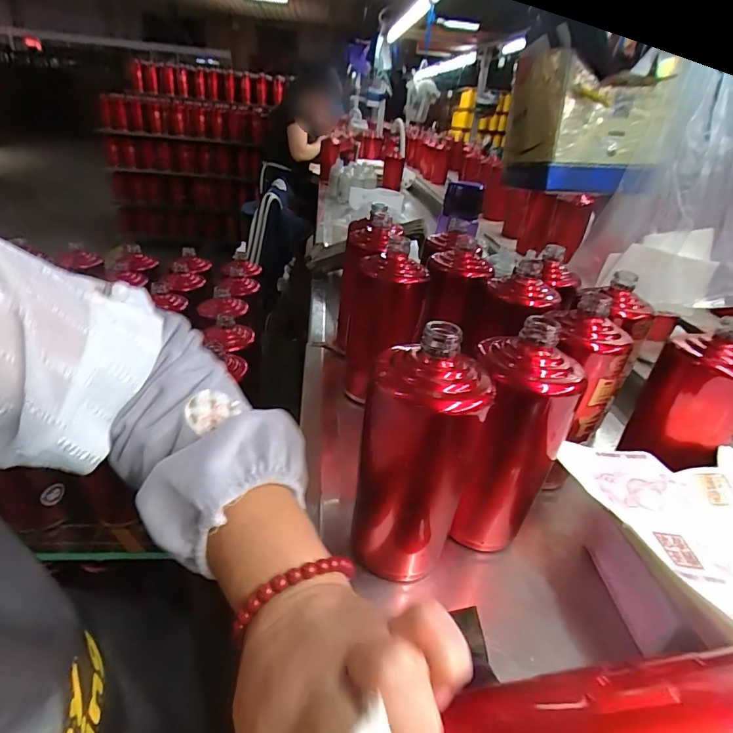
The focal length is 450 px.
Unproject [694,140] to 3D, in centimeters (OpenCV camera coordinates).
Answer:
(35.2, -24.2, 48.6)

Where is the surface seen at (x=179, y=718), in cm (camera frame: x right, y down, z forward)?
(-13.1, 24.7, 31.8)

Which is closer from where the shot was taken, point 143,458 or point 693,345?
point 143,458

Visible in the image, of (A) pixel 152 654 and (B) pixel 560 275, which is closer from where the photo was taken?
(A) pixel 152 654

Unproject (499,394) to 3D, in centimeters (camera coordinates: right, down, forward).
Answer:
(9.5, 2.0, 32.1)

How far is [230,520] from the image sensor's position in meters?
0.241

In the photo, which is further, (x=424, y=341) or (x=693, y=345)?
(x=693, y=345)

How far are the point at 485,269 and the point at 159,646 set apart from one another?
19.85 inches

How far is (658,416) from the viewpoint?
436mm

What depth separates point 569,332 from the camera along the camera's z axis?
41.1cm

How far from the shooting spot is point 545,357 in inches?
12.78

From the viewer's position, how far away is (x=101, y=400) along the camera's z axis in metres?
0.265

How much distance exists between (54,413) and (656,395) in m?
0.485

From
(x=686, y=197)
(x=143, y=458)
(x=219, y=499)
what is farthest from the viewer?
(x=686, y=197)

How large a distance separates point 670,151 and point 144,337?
1.888 ft

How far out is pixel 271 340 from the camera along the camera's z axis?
1386mm

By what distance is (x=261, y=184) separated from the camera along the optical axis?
2.703 meters

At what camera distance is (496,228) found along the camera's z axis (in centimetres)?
152.3

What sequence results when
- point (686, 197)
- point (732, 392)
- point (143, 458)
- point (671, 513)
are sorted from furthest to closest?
point (686, 197) > point (732, 392) > point (671, 513) > point (143, 458)

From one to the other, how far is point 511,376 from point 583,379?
0.056 m

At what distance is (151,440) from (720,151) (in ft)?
2.028

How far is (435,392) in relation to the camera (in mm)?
278

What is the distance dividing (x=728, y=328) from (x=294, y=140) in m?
2.414
